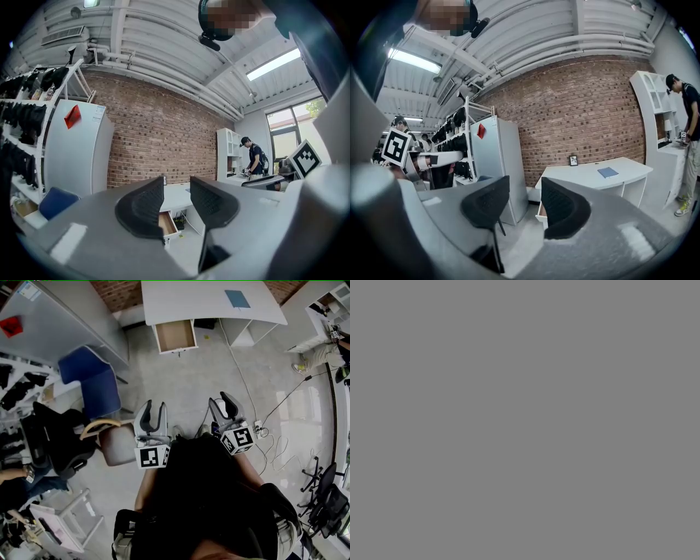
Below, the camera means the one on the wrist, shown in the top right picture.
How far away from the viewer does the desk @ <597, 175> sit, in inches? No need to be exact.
24 in
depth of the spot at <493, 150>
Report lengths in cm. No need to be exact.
88 cm
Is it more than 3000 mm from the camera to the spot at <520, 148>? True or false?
false
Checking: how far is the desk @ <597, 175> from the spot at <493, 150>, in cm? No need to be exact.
111 cm
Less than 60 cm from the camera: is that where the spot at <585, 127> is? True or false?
false
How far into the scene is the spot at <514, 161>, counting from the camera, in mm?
1088 mm
